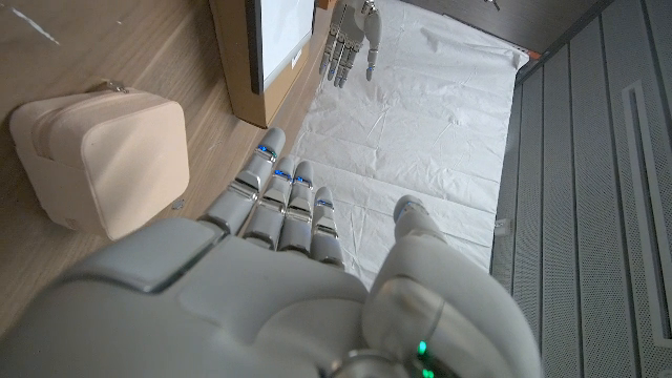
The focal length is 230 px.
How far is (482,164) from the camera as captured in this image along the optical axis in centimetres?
94.4

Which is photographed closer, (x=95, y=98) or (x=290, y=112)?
(x=95, y=98)

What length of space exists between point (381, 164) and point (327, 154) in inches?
8.52

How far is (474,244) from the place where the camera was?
33.66 inches

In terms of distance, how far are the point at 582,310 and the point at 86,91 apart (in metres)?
1.79

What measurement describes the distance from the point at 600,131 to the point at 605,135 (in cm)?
4.6

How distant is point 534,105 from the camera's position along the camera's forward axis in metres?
1.88

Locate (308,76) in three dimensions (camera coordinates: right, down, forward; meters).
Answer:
(-0.080, -0.373, 0.792)

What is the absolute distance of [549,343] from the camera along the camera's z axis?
121.0 centimetres

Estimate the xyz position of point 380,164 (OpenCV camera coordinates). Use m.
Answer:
(0.192, -0.110, 0.911)

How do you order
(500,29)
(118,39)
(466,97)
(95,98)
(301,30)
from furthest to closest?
(500,29) → (466,97) → (301,30) → (118,39) → (95,98)

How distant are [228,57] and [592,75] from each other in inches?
87.49

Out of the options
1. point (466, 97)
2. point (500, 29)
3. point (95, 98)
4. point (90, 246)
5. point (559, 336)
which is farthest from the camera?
point (500, 29)

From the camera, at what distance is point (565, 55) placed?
5.735ft

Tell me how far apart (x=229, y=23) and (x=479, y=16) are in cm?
229.6

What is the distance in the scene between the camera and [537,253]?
1438mm

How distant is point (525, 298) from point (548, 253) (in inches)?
11.25

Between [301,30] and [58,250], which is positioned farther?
[301,30]

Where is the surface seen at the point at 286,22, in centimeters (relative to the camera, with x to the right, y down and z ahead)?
(-6.2, -21.8, 31.9)

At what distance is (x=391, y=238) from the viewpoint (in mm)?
832

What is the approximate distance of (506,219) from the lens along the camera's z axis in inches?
69.39

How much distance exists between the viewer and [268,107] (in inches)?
14.92

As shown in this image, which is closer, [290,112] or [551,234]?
[290,112]
